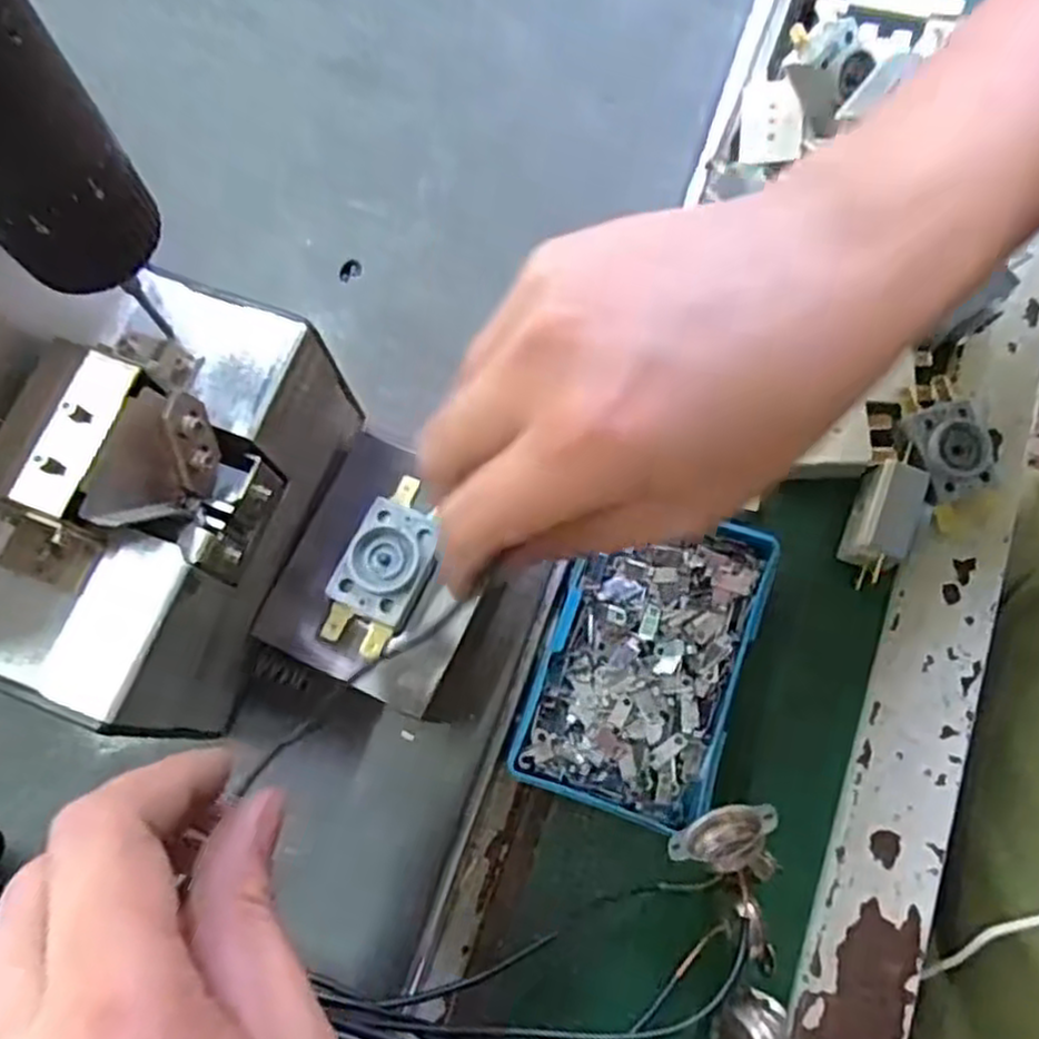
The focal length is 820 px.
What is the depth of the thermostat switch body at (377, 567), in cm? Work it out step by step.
Opposite edges: (418, 479), (328, 643)
True span ≈ 6.2 cm
Apparent span = √((418 − 328)² + (643 − 479)²) = 187 px
Distance = focal length × true span / apparent span = 820 × 6.2 / 187 = 27.2 cm
